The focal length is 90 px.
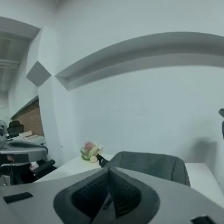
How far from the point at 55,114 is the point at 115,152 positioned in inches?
26.78

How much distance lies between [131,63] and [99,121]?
0.553m

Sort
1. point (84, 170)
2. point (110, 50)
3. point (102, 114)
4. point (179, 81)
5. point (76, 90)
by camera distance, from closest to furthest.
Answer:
1. point (84, 170)
2. point (179, 81)
3. point (110, 50)
4. point (102, 114)
5. point (76, 90)

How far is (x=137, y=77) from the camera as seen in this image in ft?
2.047

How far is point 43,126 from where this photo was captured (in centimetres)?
92.3

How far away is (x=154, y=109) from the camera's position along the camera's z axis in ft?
1.920

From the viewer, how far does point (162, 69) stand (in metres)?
0.545

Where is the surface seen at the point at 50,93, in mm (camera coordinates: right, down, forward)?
(-621, -201, 785)

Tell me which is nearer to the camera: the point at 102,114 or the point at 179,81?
the point at 179,81

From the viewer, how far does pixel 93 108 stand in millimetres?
799

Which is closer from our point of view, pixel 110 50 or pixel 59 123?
pixel 110 50

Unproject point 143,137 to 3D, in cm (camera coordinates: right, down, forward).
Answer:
(24.2, 18.8, 62.5)

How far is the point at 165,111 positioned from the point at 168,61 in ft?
1.157

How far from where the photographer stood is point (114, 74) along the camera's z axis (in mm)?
695

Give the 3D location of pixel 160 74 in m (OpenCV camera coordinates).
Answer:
(0.333, -0.267, 0.555)

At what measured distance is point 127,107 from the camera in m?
0.667

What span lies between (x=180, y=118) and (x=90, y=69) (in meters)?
0.845

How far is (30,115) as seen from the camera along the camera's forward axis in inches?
60.31

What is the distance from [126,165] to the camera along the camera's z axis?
0.309 metres

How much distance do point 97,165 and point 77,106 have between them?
2.125 ft

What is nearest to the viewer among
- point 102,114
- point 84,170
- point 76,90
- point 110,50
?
point 84,170

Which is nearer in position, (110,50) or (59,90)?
(110,50)

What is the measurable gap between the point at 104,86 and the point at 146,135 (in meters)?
0.527
